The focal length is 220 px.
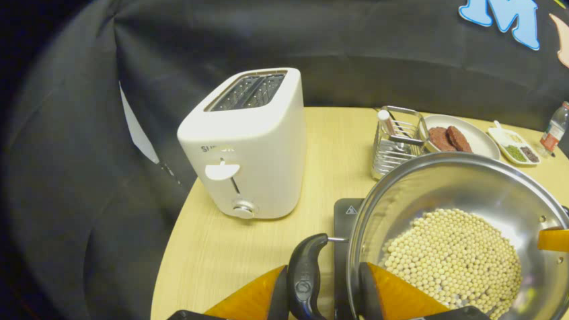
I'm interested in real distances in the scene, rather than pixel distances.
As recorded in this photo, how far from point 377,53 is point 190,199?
0.558m

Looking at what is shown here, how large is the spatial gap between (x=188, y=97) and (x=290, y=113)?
46.9 centimetres

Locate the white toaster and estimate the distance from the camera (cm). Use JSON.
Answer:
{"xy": [244, 143], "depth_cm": 22.1}

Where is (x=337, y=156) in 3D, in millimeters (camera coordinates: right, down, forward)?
(105, -9, 420)

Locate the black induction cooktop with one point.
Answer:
(346, 231)

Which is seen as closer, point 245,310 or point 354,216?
point 245,310

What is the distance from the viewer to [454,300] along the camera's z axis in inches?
4.48

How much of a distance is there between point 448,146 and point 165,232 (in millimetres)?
850

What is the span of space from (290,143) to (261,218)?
0.136 m

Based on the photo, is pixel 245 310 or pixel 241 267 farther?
pixel 241 267

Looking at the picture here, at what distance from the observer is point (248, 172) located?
0.248 metres

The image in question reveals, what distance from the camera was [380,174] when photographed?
1.134ft

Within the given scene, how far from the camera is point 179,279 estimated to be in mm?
253

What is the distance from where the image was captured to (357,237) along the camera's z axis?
0.139 m

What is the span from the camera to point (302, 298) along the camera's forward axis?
0.334ft

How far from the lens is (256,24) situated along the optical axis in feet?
1.397

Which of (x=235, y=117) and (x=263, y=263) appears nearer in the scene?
(x=235, y=117)

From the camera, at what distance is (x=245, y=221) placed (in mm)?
330

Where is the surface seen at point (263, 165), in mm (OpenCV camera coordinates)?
(-24, 6, 243)
